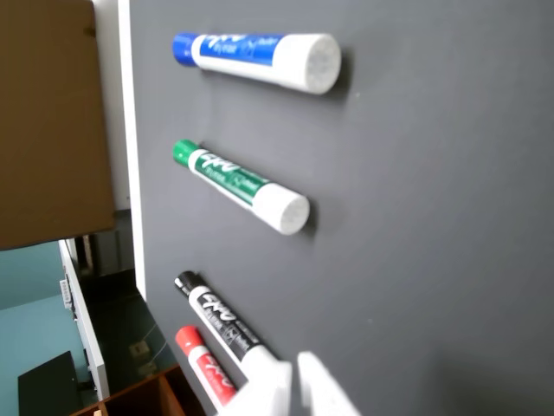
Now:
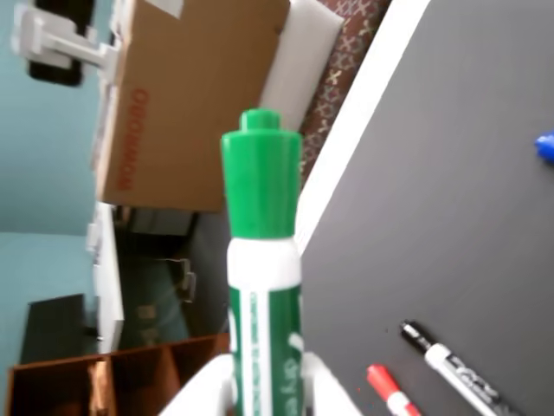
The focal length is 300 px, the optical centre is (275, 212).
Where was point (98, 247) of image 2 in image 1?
[72, 302]
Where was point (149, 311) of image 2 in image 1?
[141, 347]
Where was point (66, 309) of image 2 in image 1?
[55, 372]
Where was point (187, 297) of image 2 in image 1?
hidden
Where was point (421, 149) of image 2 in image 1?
[154, 99]
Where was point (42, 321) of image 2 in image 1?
[33, 390]
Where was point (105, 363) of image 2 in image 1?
[100, 411]
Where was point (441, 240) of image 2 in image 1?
[182, 183]
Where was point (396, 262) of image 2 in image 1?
[173, 219]
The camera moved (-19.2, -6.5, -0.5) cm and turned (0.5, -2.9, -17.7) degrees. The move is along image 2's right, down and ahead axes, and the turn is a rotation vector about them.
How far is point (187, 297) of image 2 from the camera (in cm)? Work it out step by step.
Same point in image 1: hidden, so can't triangulate
Estimated depth: about 261.7 cm
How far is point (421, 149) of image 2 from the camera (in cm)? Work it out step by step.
Same point in image 1: (154, 99)
Lens distortion: small
Corrected for the turn = (154, 99) rotated by (-0.5, 2.9, 17.7) degrees = (210, 75)
Parallax in x = 210 - 421 = -211 px
Pixels from centre = 210 - 275 = -65 px
Depth = (focal length * move right - pixels from centre * move ahead) / parallax = (300 * (-19.2) - (-65) * (-0.5)) / (-211) = (-5760 - 32.5) / (-211) = -5792.5 / (-211) = 27.5 cm
